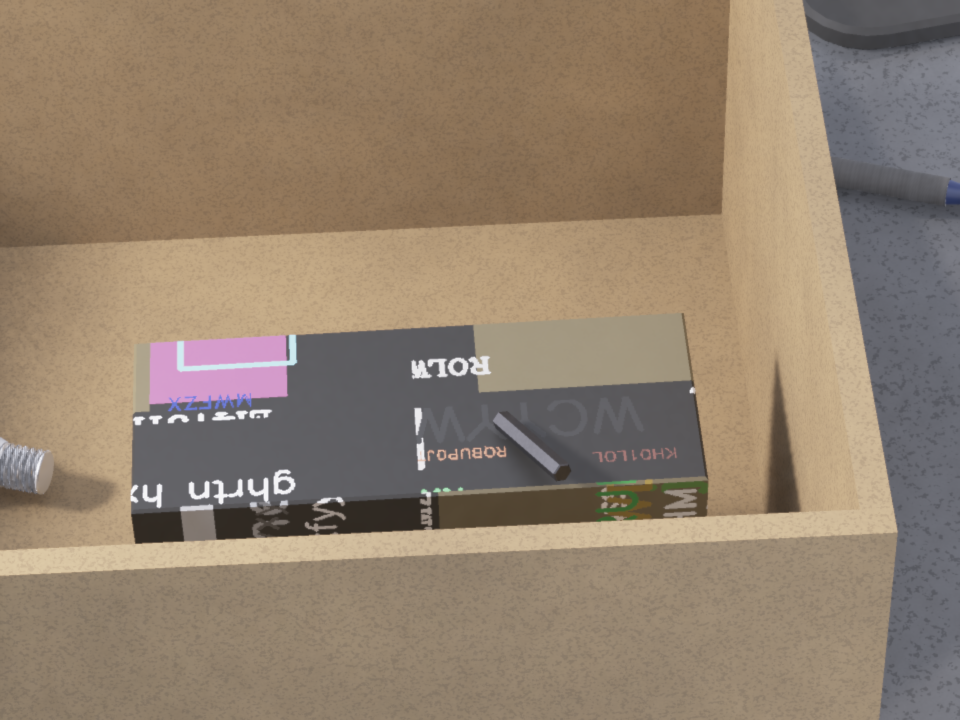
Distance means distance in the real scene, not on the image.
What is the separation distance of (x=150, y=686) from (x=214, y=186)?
1.016 feet

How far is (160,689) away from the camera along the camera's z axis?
80.9 centimetres

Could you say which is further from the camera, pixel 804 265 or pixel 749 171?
pixel 749 171

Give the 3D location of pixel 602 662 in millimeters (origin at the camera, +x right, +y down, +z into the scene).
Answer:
(29, 73, 809)

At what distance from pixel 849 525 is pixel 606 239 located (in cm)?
32.8

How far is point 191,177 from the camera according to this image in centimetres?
108.4

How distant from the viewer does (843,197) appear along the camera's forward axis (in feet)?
3.656

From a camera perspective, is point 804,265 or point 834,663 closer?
point 834,663

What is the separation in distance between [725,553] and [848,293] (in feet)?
0.292

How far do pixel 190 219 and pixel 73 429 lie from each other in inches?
3.62

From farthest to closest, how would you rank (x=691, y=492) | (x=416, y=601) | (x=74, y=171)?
(x=74, y=171)
(x=691, y=492)
(x=416, y=601)

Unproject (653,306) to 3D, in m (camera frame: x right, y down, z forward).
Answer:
(0.055, -0.017, 1.075)

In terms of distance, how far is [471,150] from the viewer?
1081 mm

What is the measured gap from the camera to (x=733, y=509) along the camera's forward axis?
1.013 metres

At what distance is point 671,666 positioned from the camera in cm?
81.2

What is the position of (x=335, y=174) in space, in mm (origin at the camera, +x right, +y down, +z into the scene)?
(-47, -60, 1085)

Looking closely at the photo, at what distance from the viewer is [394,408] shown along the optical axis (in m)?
0.916

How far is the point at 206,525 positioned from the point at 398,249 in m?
0.220

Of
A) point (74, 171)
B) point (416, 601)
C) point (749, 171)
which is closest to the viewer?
point (416, 601)

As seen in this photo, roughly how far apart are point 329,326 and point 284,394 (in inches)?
6.01

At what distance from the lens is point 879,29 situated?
45.70 inches

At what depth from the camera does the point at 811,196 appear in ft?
2.832

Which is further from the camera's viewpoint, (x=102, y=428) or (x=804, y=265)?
(x=102, y=428)
